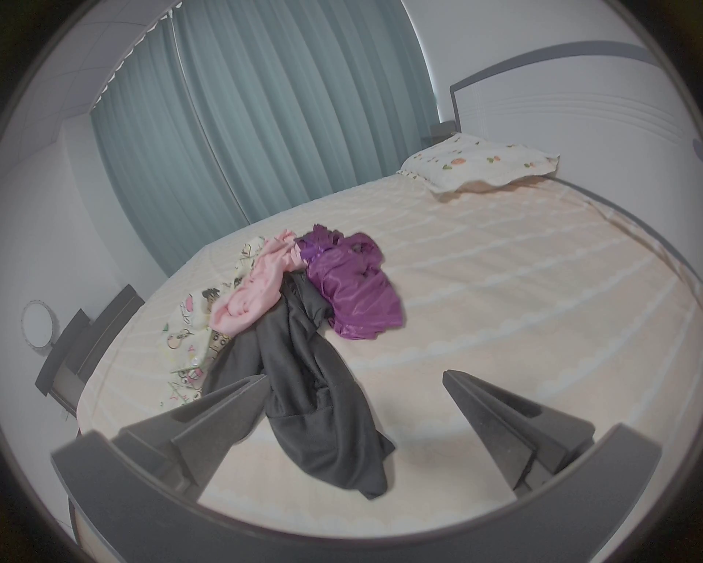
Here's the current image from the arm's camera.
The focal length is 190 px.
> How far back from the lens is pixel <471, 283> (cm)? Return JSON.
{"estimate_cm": 23.2}
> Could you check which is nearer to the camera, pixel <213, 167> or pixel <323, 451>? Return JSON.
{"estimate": "pixel <323, 451>"}
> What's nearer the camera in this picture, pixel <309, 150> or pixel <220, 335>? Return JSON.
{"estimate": "pixel <220, 335>"}
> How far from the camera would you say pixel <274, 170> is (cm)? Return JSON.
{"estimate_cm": 128.4}
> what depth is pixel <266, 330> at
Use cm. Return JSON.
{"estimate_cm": 21.4}
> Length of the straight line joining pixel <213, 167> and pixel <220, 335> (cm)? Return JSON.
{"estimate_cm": 171.9}
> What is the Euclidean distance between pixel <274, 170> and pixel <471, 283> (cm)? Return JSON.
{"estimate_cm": 155.8}
